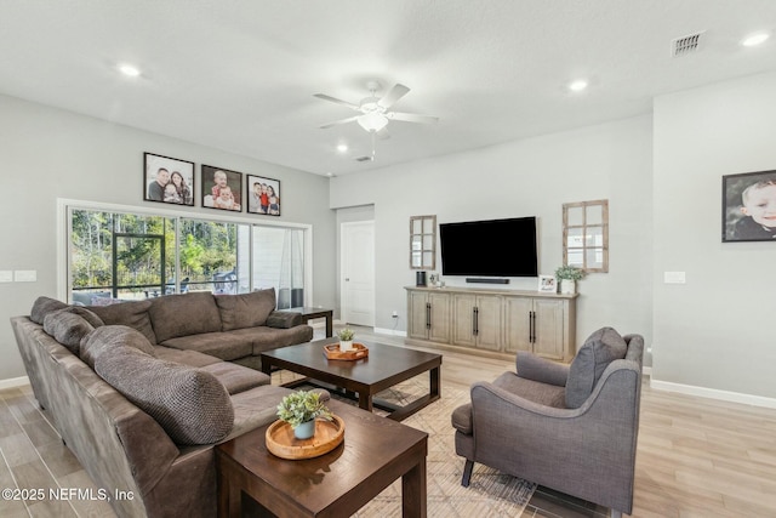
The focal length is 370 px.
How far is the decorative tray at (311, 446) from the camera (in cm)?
147.7
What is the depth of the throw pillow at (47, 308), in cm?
296.1
